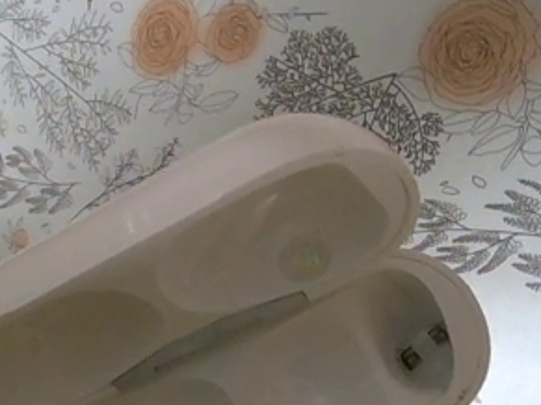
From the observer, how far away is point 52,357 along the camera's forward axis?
8.3 cm

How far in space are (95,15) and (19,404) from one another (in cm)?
31.6

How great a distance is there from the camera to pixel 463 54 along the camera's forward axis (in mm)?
273

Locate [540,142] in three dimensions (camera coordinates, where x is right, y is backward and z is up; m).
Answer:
(0.089, -0.257, 0.020)

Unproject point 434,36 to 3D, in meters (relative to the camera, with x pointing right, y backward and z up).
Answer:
(0.059, -0.278, 0.061)

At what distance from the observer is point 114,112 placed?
0.359 meters

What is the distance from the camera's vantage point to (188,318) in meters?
0.083

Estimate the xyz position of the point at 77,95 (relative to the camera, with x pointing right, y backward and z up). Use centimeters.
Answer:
(-10.2, -37.5, 5.6)

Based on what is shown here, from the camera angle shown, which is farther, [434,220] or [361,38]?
[361,38]

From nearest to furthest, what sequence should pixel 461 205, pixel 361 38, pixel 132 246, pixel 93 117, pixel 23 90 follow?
pixel 132 246
pixel 461 205
pixel 361 38
pixel 93 117
pixel 23 90

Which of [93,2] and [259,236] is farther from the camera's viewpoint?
[93,2]

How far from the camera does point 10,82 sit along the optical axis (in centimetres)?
40.4

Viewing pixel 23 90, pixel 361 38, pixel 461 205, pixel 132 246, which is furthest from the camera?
pixel 23 90

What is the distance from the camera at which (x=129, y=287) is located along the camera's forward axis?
0.078 m

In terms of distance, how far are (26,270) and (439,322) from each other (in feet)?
0.157

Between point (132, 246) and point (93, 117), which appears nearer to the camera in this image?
point (132, 246)

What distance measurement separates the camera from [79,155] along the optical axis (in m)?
0.371

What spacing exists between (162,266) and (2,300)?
0.061ft

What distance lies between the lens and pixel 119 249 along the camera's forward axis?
75 millimetres

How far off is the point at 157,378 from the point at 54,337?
0.015 meters

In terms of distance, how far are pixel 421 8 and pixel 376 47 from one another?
21mm

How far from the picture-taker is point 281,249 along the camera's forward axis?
3.17 inches

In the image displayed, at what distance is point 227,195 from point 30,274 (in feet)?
0.081
